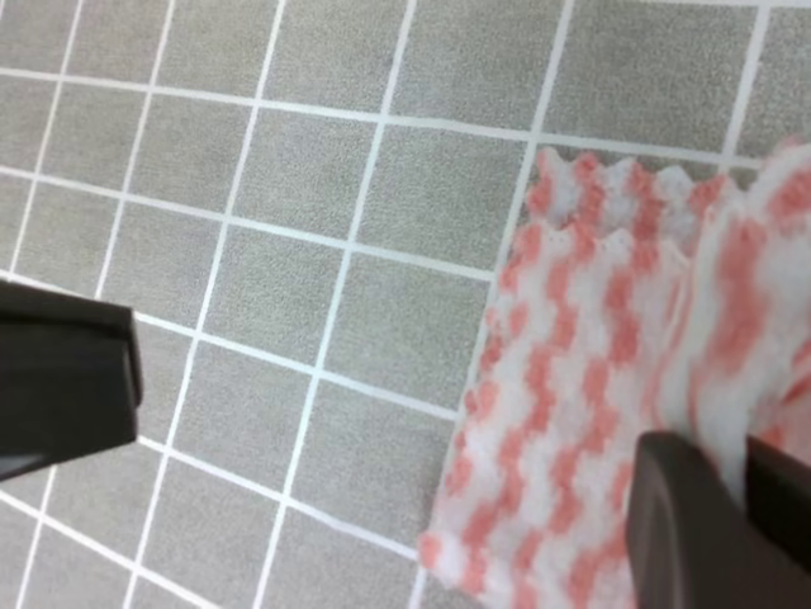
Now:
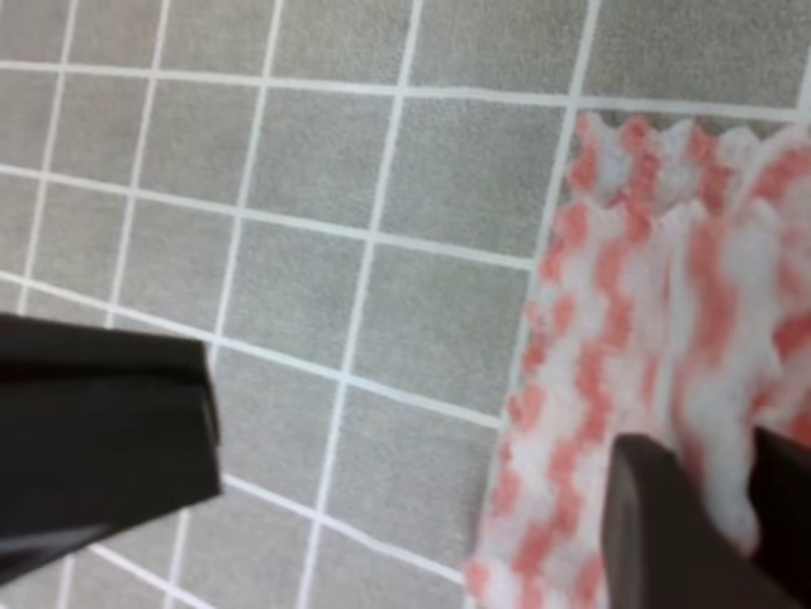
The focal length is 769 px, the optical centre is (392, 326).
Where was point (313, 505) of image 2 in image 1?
[280, 489]
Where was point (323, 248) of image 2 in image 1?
[304, 254]
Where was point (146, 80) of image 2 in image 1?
[142, 94]
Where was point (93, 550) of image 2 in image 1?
[59, 529]
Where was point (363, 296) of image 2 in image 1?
[338, 299]
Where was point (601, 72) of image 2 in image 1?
[559, 113]
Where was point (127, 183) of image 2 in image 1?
[118, 187]
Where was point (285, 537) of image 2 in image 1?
[252, 519]
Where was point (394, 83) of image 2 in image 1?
[377, 111]
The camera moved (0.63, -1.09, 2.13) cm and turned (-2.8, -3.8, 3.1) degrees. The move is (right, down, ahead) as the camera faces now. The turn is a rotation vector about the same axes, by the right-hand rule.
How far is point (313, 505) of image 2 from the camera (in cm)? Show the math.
Same point in image 1: (280, 489)
Lens distortion: small
Without the rotation = (280, 489) rotated by (2.8, 3.8, -3.1) degrees = (340, 453)
Shift in y = 453 − 505 = -52 px
Pixels from centre = 453 − 326 = 127 px
Depth = (focal length × move down − pixels from centre × move ahead) / shift = (769 × (-1.09) − 127 × 2.13) / (-52) = (-838.21 − 270.51) / (-52) = -1108.72 / (-52) = 21.3 cm
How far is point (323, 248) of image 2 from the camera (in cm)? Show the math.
Same point in image 1: (304, 254)
Lens distortion: small
Without the rotation = (304, 254) rotated by (2.8, 3.8, -3.1) degrees = (350, 220)
Shift in y = 220 − 248 = -28 px
Pixels from centre = 220 − 326 = -106 px
Depth = (focal length × move down − pixels from centre × move ahead) / shift = (769 × (-1.09) − (-106) × 2.13) / (-28) = (-838.21 − (-225.78)) / (-28) = -612.43 / (-28) = 21.9 cm
